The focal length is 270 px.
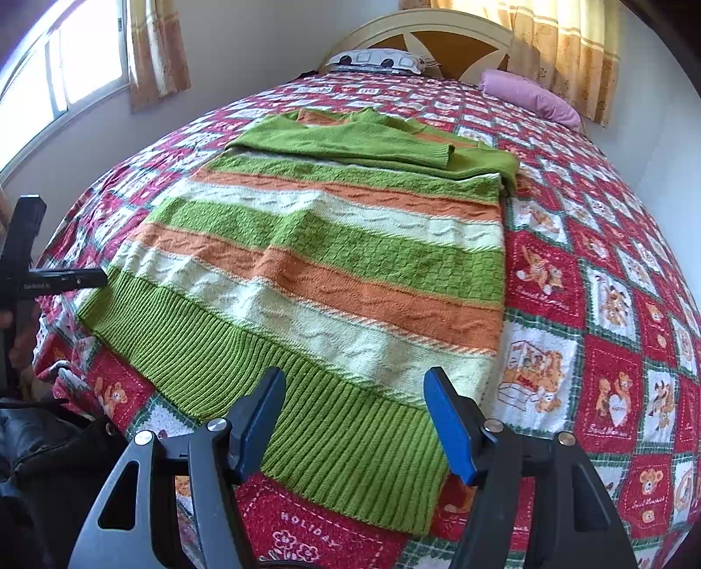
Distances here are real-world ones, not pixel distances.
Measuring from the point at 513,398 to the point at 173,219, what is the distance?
1.240ft

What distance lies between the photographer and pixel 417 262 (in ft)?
0.659

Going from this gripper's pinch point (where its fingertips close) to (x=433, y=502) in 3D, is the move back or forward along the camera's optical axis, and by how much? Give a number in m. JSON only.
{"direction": "back", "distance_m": 0.028}

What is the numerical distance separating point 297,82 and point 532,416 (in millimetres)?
1420

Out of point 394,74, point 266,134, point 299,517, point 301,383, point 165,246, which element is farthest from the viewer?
point 394,74

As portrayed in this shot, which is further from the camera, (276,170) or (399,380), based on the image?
(276,170)

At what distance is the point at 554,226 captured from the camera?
0.240 m

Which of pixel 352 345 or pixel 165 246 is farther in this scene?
pixel 165 246

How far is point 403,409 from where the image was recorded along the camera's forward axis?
5.53 inches

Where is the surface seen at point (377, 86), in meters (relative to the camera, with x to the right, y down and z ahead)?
(0.092, -0.820, 0.780)

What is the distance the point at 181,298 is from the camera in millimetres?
192

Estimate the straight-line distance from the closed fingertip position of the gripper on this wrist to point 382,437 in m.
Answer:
0.039

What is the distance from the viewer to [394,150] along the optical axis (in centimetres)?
31.5

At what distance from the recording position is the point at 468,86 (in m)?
1.052

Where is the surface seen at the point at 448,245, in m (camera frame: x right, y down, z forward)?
(0.078, -0.046, 0.208)

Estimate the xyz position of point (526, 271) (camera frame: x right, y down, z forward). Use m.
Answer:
(0.149, -0.026, 0.196)

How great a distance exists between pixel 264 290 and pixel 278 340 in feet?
0.135

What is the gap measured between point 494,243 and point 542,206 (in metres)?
0.158

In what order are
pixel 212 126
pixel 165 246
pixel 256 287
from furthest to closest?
pixel 212 126
pixel 165 246
pixel 256 287

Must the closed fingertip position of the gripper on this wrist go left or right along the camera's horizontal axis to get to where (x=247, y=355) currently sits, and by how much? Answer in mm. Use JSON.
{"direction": "left", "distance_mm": 70}

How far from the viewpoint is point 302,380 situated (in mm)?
154

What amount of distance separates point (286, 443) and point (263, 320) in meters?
0.084

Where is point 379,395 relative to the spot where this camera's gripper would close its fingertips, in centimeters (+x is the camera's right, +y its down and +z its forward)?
(1.4, 1.7, 1.8)

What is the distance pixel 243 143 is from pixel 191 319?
0.324 meters

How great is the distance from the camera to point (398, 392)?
14.7 cm

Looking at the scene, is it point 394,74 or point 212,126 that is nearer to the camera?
point 212,126

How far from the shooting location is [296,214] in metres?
0.231
